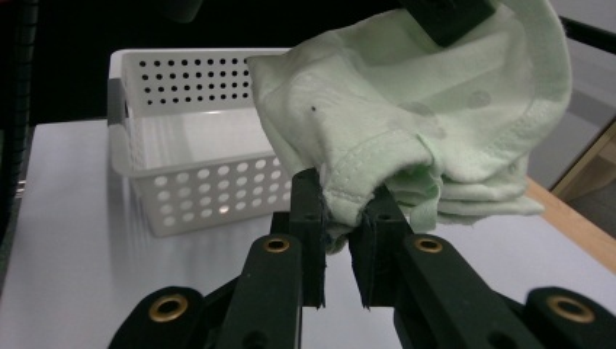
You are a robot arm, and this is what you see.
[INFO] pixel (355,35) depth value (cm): 14
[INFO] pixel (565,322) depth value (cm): 5
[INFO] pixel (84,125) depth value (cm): 36
